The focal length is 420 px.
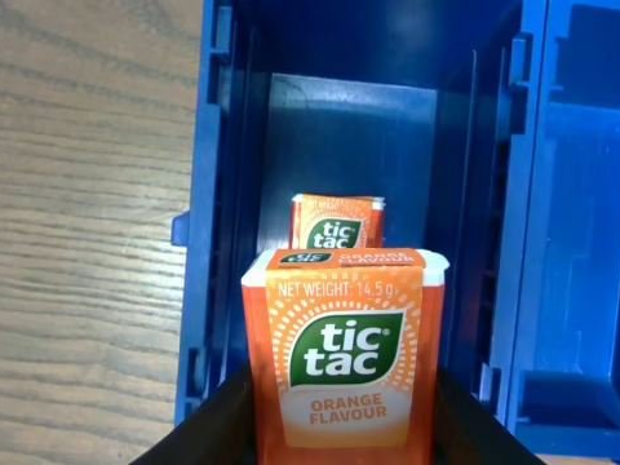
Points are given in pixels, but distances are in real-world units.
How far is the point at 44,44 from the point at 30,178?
2.50 inches

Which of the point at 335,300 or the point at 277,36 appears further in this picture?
the point at 277,36

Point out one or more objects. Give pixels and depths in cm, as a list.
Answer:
- orange plastic mint box (345, 355): 7.7 cm
- blue three-compartment plastic tray (222, 194): 12.9 cm

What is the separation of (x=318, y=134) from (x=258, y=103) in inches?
1.37

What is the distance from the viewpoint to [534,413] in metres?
0.181

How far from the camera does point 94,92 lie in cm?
20.4

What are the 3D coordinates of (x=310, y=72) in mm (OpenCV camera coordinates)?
(1, -72, 190)

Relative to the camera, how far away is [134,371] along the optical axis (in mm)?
206

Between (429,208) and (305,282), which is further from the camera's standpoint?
(429,208)

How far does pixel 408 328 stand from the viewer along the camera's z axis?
0.075 metres

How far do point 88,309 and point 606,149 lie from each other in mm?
262

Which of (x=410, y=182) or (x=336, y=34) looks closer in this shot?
(x=336, y=34)

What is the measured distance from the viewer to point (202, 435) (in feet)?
0.221

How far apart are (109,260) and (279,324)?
15.6cm

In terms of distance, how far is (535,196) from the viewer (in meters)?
0.116

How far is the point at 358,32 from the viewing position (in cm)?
14.7

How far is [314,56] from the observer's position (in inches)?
6.76

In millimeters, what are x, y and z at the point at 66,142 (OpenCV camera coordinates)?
(-115, -42, 204)
